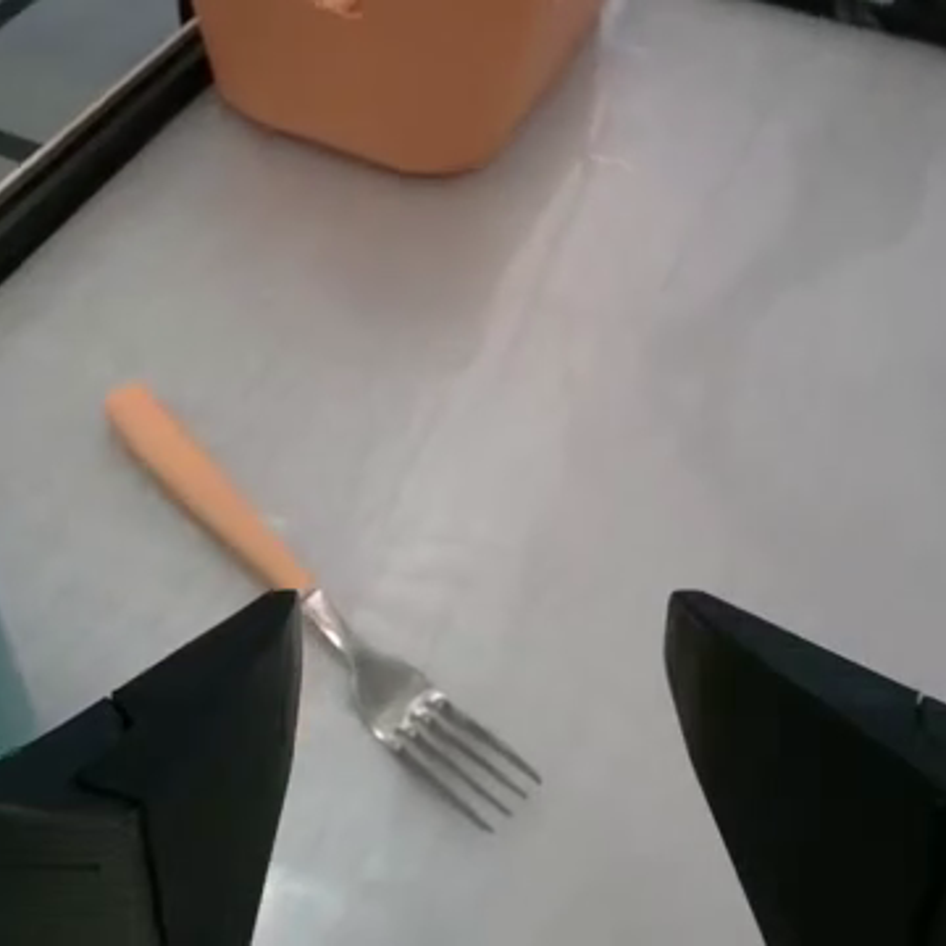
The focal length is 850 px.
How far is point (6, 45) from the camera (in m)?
1.771
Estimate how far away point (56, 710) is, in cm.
27.1
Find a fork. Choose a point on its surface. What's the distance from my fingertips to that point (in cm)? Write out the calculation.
Where the fingertips would meet: at (485, 630), depth ≈ 11.0 cm
Fork: at (437, 739), depth ≈ 27.0 cm
Ahead = object depth - fingertip depth = 27.0 - 11.0 = 16.0 cm
Right of the fingertips ≈ 0.0 cm
Down from the fingertips ≈ 6.3 cm
Distance = √(ahead² + right² + down²) = √(16.0² + 0.0² + 6.3²) = 17.2 cm
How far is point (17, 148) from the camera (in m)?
1.555
